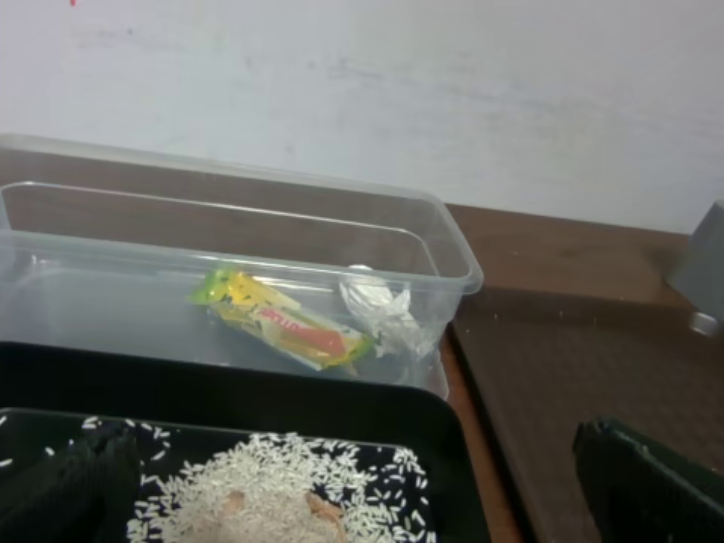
Need to know the nearer one: the point at (x=581, y=337) or the point at (x=331, y=306).
=> The point at (x=331, y=306)
I need to know which is nearer the camera, the point at (x=392, y=94) or the point at (x=83, y=471).
=> The point at (x=83, y=471)
For this image, determine the depth of the point at (x=220, y=423). I need it in inches. Roughly is fine.
=> 11 inches
